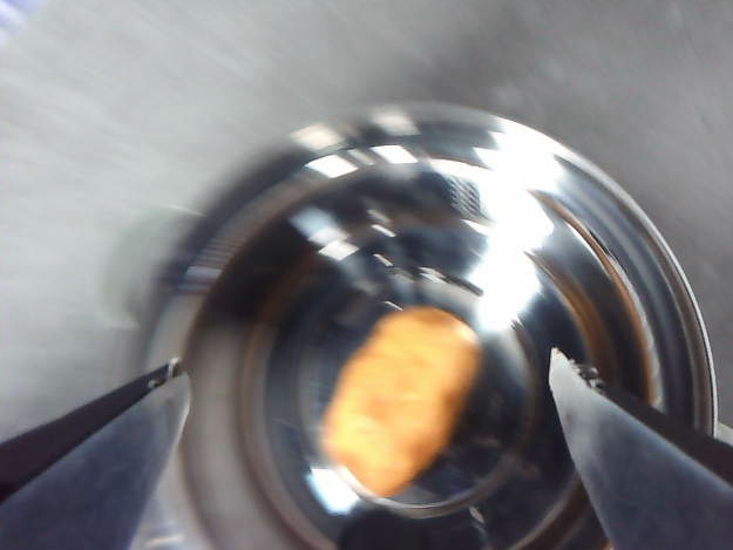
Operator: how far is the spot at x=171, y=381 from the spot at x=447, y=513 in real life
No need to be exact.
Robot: I get 198 millimeters.
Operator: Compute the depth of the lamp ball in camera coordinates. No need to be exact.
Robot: This photo doesn't show any lamp ball.
